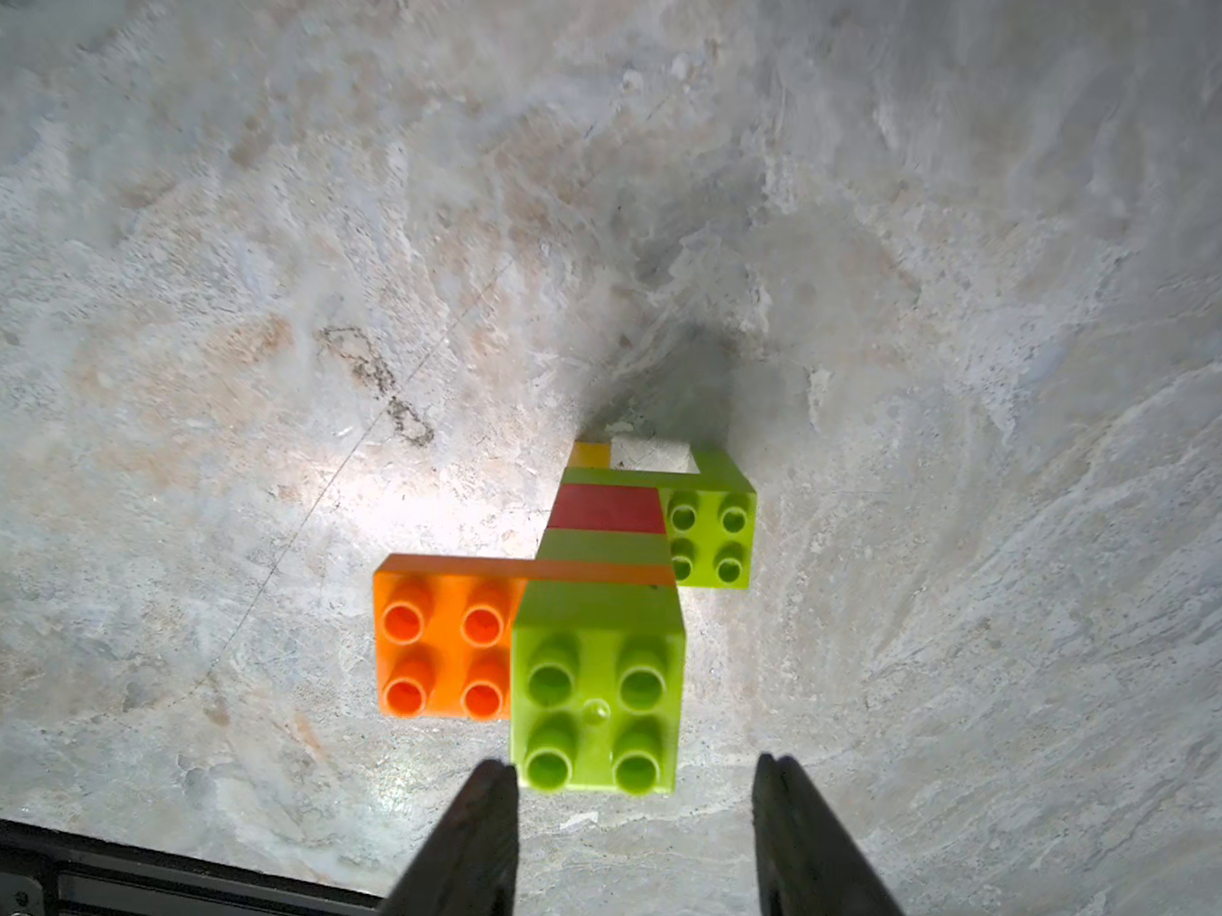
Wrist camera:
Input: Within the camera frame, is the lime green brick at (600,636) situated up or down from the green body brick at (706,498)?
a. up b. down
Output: b. down
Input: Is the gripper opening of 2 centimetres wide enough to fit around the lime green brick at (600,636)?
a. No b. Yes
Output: a. No
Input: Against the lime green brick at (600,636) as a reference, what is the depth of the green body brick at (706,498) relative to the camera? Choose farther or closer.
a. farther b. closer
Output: a. farther
